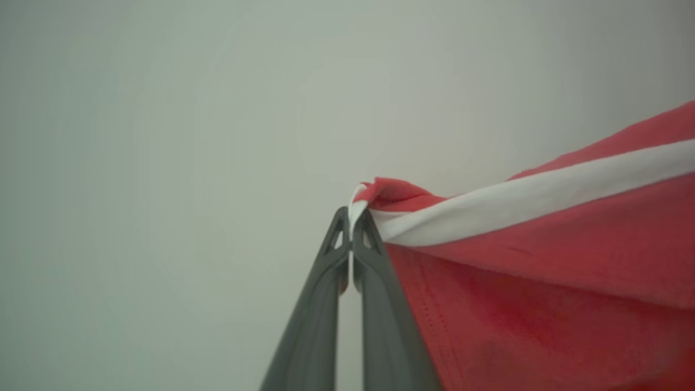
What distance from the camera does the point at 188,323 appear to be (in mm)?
247

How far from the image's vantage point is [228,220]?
24.8 centimetres

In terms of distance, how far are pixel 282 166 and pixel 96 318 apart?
253 mm

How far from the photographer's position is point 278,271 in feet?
0.814

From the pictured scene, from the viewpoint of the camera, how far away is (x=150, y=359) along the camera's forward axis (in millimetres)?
257

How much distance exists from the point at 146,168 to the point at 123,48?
0.114 meters

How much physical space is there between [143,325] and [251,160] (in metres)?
0.198

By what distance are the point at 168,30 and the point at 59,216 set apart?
20.2 cm

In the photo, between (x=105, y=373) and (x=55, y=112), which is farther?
(x=105, y=373)

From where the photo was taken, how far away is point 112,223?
241 mm

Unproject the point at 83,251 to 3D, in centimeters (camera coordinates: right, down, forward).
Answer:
(-25.1, 4.2, 23.9)

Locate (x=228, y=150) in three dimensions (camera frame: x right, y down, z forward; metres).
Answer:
(-0.112, -0.055, 0.249)

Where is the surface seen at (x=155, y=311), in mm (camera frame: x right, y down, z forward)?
(-187, 102, 251)

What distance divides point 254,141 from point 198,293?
15.4cm

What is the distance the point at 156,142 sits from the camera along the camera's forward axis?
9.38 inches

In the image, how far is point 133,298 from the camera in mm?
251

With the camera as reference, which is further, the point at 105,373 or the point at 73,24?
the point at 105,373

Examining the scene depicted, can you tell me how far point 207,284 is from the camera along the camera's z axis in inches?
9.70

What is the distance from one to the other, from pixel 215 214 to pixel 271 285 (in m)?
0.086

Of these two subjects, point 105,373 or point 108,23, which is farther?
point 105,373

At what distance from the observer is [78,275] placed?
243mm
